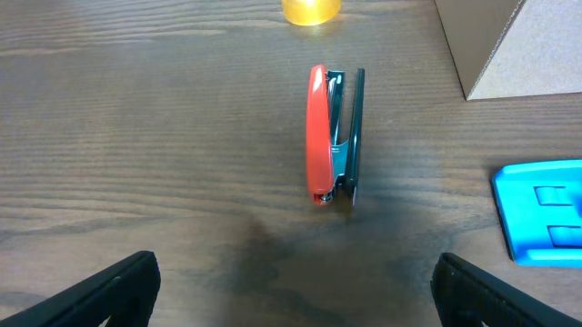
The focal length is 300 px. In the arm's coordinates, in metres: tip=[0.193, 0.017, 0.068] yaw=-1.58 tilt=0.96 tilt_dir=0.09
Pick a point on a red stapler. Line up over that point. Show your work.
Red stapler: at (332, 136)
Spot straight below the gripper: (310, 291)
Offset right in the image ≈ 0.018 m
Offset up in the image ≈ 0.091 m
Image right, in the arm's axes = (cos(yaw), sin(yaw)) = (cos(-1.58), sin(-1.58)) = (-0.009, -1.000)
Image up, in the arm's axes = (-sin(yaw), cos(yaw)) = (1.000, -0.009)
Move = offset right * image right + offset up * image up = 0.018 * (-0.009, -1.000) + 0.091 * (1.000, -0.009) = (0.091, -0.019) m
Goal = tip + move = (0.193, 0.017) + (0.091, -0.019) = (0.284, -0.002) m
Distance to move = sqrt(0.091^2 + (-0.019)^2) = 0.093 m
Already lined up (within 0.02 m)? 0.093 >= 0.02, so no
